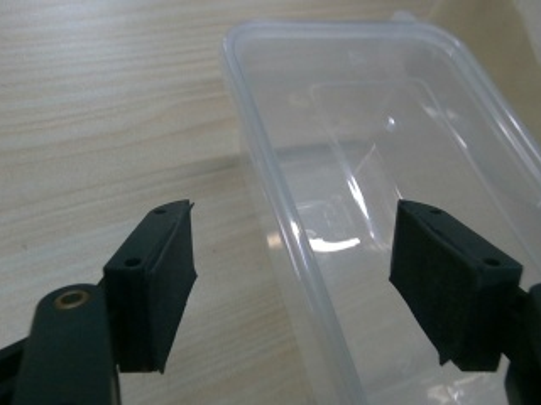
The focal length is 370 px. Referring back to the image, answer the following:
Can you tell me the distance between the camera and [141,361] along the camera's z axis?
7.2 cm

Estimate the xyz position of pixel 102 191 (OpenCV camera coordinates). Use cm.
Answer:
(-7.7, -0.5, 16.5)

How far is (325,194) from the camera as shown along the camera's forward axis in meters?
0.196

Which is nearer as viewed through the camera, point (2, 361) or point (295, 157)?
point (2, 361)

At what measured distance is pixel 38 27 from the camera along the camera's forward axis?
20.0 cm

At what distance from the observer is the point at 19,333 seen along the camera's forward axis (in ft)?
0.437

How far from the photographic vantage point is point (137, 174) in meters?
0.174

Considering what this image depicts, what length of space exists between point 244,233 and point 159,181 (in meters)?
0.048

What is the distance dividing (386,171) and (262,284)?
10.2 centimetres

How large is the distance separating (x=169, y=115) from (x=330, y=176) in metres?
0.092

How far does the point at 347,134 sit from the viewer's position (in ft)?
0.722

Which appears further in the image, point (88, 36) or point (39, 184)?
point (88, 36)

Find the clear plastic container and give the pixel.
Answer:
[379, 169]

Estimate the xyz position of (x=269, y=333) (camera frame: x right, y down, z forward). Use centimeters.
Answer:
(0.0, 5.6, 15.6)

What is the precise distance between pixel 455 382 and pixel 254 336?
95 mm

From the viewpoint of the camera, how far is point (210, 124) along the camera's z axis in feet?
0.651

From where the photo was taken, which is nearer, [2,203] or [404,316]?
[2,203]

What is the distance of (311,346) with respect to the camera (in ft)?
0.508
